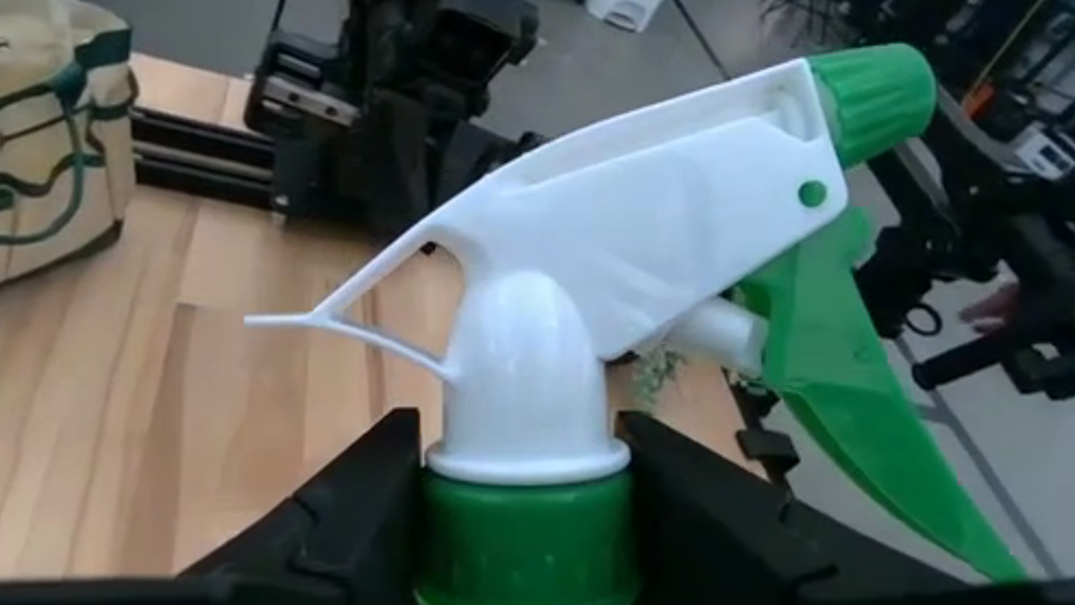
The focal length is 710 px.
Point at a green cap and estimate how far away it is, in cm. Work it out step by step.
Location: (875, 79)
Edge pixels: (865, 48), (894, 144)
Apparent size = √((894 - 865)² + (144 - 48)²) = 100 px
True size ≈ 1.5 cm
Distance from the camera = focal length · true size / apparent size = 710 · 1.5 / 100 = 10.7 cm
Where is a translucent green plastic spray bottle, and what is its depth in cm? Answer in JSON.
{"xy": [662, 207], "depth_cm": 8.9}
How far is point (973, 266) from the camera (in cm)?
69.8
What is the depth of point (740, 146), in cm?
8.9
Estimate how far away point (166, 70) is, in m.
0.65
